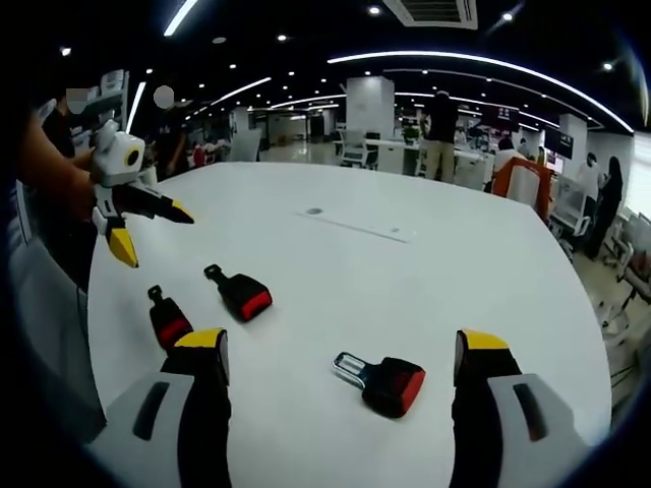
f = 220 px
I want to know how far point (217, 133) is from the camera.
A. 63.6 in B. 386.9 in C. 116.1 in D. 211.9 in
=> D.
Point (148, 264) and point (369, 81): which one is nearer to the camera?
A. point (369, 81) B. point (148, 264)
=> B.
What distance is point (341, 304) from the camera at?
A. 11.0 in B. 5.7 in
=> A.
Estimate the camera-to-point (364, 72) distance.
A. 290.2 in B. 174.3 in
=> B.
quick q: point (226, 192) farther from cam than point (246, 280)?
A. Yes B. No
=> A.
